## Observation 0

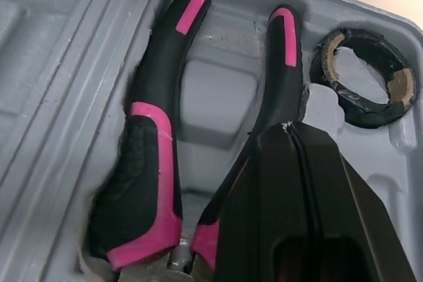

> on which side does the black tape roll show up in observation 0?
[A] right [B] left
[A] right
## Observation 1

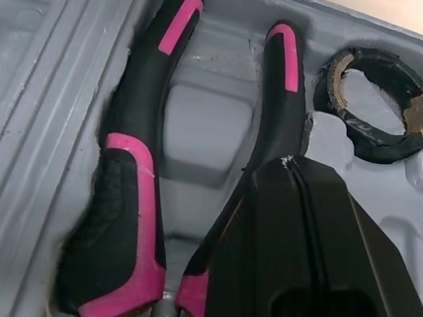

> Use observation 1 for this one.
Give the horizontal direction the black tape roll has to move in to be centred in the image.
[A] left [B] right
[A] left
